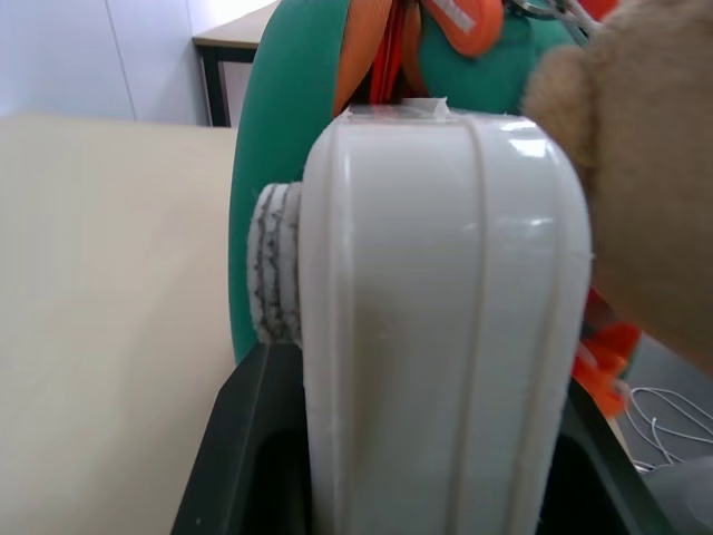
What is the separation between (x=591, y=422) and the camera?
6.9 cm

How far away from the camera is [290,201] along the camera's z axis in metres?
0.065

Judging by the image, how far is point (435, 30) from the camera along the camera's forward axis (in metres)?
0.098

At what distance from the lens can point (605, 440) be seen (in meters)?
0.067

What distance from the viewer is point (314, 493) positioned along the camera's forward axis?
61mm

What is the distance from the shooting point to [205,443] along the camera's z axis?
60 millimetres

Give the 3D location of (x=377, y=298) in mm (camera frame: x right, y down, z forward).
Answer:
(3, 4, 60)

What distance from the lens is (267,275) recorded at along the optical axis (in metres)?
0.063

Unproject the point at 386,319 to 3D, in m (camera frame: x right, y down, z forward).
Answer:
(0.004, 0.007, 0.060)

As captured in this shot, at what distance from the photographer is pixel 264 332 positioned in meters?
0.064

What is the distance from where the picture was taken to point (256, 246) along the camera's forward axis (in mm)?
64

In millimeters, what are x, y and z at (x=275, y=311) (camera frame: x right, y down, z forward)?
(-12, 6, 63)
